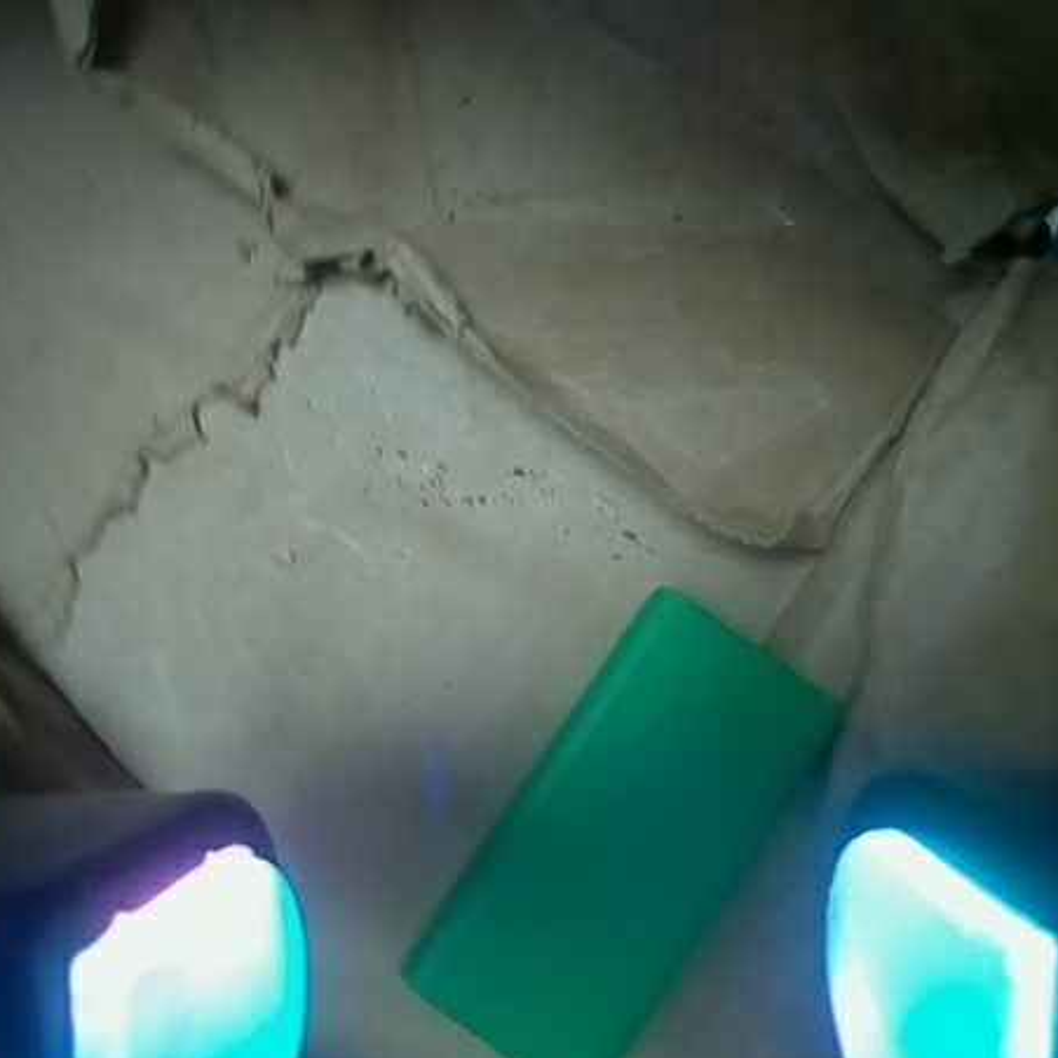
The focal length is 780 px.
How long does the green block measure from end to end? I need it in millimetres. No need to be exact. around 64 mm
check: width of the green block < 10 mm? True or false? false
